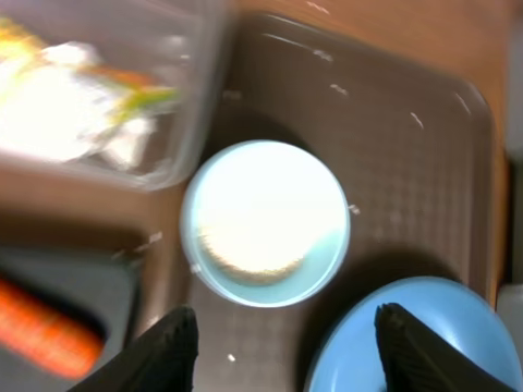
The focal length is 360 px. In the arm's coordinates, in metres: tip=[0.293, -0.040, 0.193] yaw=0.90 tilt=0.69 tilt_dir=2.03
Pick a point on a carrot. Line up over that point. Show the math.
Carrot: at (5, 314)
Where the gripper would land: (209, 278)
Gap right in the image ≈ -0.123 m
Gap up in the image ≈ -0.021 m
Image right, in the arm's axes = (cos(yaw), sin(yaw)) = (cos(0.90), sin(0.90)) = (0.622, 0.783)
Image up, in the arm's axes = (-sin(yaw), cos(yaw)) = (-0.783, 0.622)
Move = gap right × image right + gap up × image up = -0.123 × (0.622, 0.783) + (-0.021) × (-0.783, 0.622) = (-0.060, -0.109) m
Target = tip + move = (0.293, -0.040) + (-0.060, -0.109) = (0.233, -0.149) m
Distance to move = √((-0.060)² + (-0.109)²) = 0.124 m
Lined up to begin with (within 0.02 m)? 0.124 ≥ 0.02, so no
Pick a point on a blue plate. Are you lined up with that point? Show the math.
Blue plate: at (451, 309)
Where the gripper would land: (209, 278)
Gap right in the image ≈ 0.227 m
Gap up in the image ≈ -0.035 m
Image right, in the arm's axes = (cos(yaw), sin(yaw)) = (cos(0.90), sin(0.90)) = (0.622, 0.783)
Image up, in the arm's axes = (-sin(yaw), cos(yaw)) = (-0.783, 0.622)
Move = gap right × image right + gap up × image up = 0.227 × (0.622, 0.783) + (-0.035) × (-0.783, 0.622) = (0.169, 0.156) m
Target = tip + move = (0.293, -0.040) + (0.169, 0.156) = (0.462, 0.116) m
Distance to move = √(0.169² + 0.156²) = 0.230 m
Lined up (within 0.02 m)? 0.230 ≥ 0.02, so no
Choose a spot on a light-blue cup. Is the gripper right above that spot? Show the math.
Light-blue cup: at (262, 152)
Where the gripper would land: (209, 278)
Gap right in the image ≈ 0.034 m
Gap up in the image ≈ 0.091 m
Image right, in the arm's axes = (cos(yaw), sin(yaw)) = (cos(0.90), sin(0.90)) = (0.622, 0.783)
Image up, in the arm's axes = (-sin(yaw), cos(yaw)) = (-0.783, 0.622)
Move = gap right × image right + gap up × image up = 0.034 × (0.622, 0.783) + 0.091 × (-0.783, 0.622) = (-0.050, 0.083) m
Target = tip + move = (0.293, -0.040) + (-0.050, 0.083) = (0.243, 0.043) m
Distance to move = √((-0.050)² + 0.083²) = 0.097 m
Lined up (within 0.02 m)? 0.097 ≥ 0.02, so no
